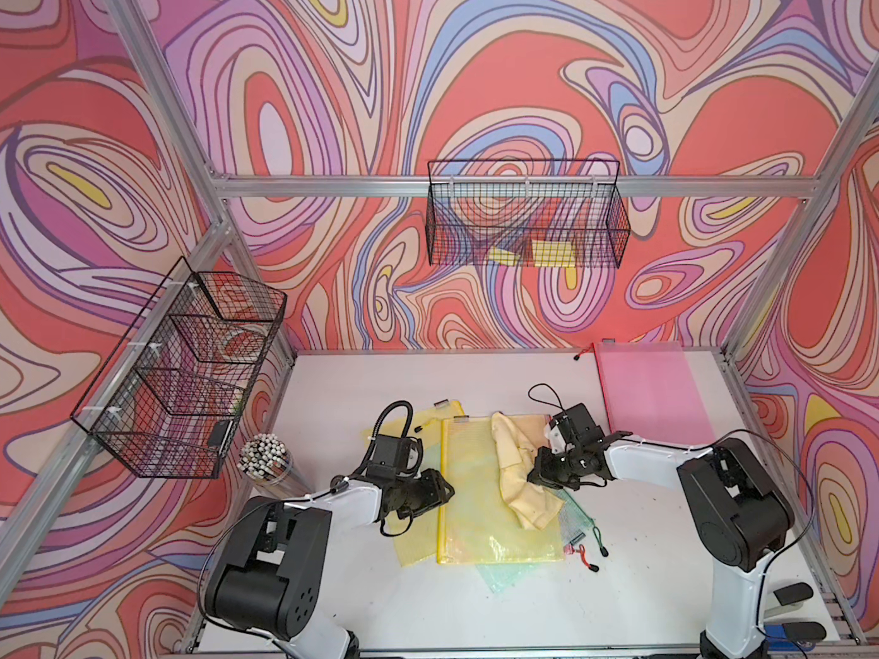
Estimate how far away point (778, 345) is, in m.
1.08
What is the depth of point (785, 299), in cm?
104.8
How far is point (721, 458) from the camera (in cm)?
58.1
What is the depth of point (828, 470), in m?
0.91
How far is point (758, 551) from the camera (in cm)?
53.1
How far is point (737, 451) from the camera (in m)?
0.56
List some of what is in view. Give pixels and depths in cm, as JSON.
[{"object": "yellow sticky notes", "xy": [561, 255], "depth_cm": 84.6}]
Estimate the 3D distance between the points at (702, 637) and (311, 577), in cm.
56.3
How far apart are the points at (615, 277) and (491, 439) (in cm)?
49.2
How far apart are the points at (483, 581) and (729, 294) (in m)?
0.90
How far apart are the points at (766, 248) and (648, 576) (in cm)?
77.1
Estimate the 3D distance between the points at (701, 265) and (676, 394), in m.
0.31
